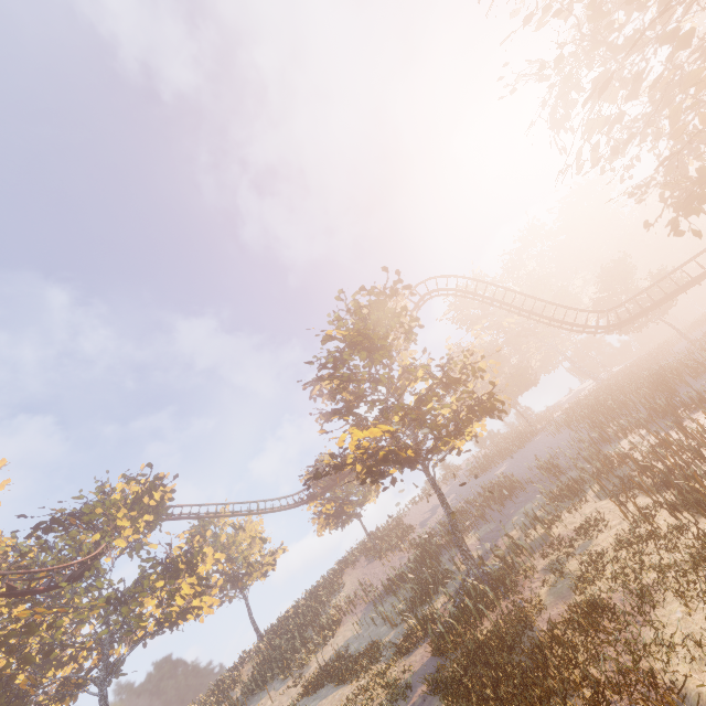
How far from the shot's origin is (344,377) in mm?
18875

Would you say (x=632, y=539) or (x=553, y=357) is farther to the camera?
(x=553, y=357)

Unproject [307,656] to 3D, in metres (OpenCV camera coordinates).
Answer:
(-3.16, 21.00, 24.39)

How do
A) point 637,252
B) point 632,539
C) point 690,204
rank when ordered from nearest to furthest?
point 632,539, point 690,204, point 637,252

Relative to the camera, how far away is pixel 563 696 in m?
7.61

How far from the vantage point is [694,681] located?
6.58 meters

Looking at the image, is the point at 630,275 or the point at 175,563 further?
the point at 630,275

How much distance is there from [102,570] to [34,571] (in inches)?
179

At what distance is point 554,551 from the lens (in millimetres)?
15070

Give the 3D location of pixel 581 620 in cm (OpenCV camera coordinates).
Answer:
(644, 753, 994)

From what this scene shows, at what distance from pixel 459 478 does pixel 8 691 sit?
148 ft

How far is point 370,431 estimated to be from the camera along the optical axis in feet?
52.3

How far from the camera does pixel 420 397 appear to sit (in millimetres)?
17281

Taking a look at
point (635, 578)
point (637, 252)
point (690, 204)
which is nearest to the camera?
point (635, 578)

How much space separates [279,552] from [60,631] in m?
22.8

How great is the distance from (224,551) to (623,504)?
38772mm

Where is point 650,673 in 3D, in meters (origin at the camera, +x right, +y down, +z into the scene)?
(5.76, 6.21, 6.84)

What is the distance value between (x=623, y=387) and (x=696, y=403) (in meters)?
16.4

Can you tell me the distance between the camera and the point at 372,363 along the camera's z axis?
18875mm

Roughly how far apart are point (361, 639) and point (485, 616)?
11667mm

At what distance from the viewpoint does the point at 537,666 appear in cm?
920

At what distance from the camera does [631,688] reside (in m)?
7.14

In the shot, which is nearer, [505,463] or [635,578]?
[635,578]
